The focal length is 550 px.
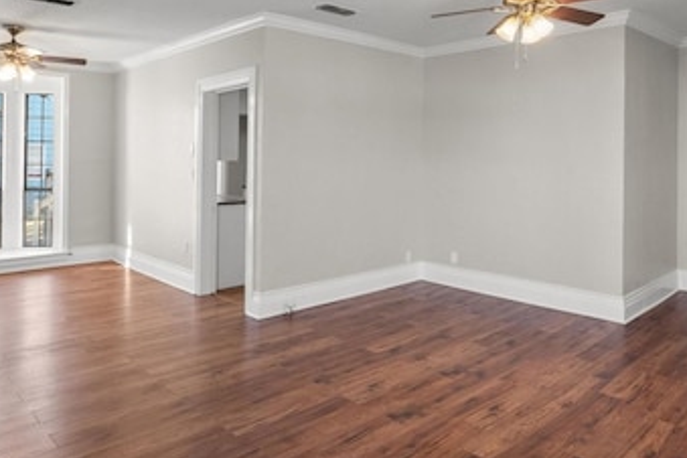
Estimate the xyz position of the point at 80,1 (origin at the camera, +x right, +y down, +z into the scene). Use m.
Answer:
(-2.12, -1.85, 4.38)

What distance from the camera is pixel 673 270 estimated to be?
5658 mm

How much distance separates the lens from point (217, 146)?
582 centimetres

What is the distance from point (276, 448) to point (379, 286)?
125 inches

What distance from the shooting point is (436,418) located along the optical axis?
10.3 ft

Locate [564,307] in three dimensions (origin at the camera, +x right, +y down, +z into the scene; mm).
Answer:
(2038, 692, 5098)

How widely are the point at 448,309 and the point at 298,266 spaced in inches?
57.0

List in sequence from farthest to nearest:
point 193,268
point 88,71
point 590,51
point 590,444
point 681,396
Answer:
point 88,71 > point 193,268 > point 590,51 > point 681,396 > point 590,444

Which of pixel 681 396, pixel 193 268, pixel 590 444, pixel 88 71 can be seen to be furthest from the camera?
pixel 88 71

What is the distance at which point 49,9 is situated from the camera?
4.63 meters

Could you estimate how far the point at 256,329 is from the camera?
4730mm

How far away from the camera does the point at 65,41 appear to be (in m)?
5.92

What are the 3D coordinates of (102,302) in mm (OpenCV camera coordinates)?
(-2324, 682, 5595)

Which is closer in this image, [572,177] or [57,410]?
[57,410]

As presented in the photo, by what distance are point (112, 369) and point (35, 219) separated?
14.9 ft

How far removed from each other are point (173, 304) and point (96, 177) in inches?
121

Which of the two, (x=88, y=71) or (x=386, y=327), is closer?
(x=386, y=327)

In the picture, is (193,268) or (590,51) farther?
(193,268)

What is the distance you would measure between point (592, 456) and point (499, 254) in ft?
9.91

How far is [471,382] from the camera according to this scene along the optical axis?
3.60 m

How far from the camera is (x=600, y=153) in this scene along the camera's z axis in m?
4.72

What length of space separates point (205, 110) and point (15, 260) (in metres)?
3.30

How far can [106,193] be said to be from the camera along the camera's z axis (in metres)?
7.70
